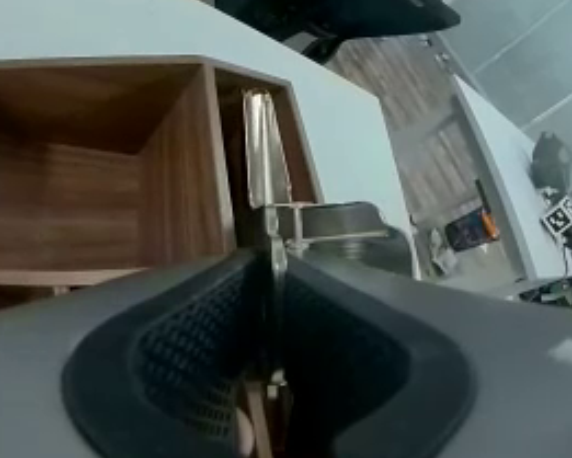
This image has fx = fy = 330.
Input: Which is farther away in this picture, pixel (461, 36) or pixel (559, 79)?
Output: pixel (461, 36)
Input: Which is farther away in this picture, pixel (538, 18) or pixel (465, 110)?
Output: pixel (538, 18)
Input: In three-dimensional space, how far apart are pixel (465, 110) and pixel (538, 18) in feet?
Output: 48.9ft
